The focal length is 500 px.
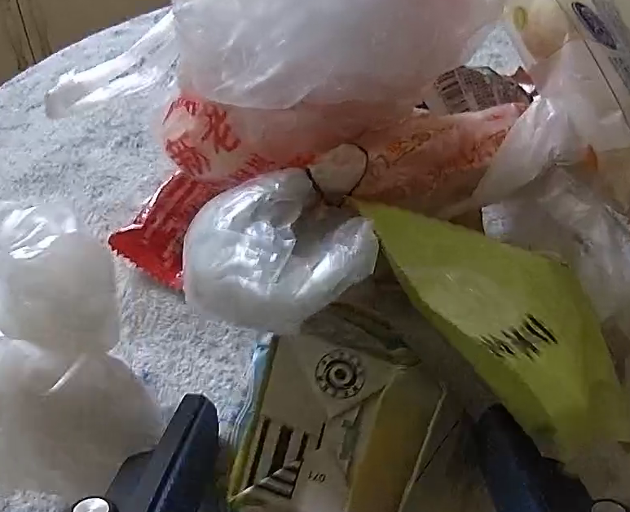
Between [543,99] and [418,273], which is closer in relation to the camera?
[418,273]

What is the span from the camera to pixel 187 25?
0.09m

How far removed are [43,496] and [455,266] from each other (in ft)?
0.39

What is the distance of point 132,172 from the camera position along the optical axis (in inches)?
7.64

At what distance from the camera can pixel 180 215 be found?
16.5 cm

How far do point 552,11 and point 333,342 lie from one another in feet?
0.37

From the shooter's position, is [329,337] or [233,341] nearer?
[329,337]

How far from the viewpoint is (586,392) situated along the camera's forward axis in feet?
0.29

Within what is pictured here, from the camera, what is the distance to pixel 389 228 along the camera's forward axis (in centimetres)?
10.2

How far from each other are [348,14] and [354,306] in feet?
0.20

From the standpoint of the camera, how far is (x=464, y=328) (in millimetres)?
89

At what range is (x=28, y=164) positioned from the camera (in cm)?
20.4

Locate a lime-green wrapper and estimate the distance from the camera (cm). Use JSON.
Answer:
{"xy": [491, 318], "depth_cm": 9.1}

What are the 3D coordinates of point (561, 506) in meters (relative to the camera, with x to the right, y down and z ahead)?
(0.042, 0.043, 0.072)

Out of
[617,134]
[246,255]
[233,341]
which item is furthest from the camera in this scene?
[233,341]

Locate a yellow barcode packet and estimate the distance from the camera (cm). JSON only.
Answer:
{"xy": [337, 473], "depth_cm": 9.6}

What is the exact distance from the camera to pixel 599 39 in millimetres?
120

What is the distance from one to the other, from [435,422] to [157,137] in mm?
167

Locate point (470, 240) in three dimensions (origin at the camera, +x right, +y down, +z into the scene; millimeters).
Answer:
(32, -4, 103)

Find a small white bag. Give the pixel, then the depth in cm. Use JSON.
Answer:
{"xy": [51, 350], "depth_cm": 9.6}
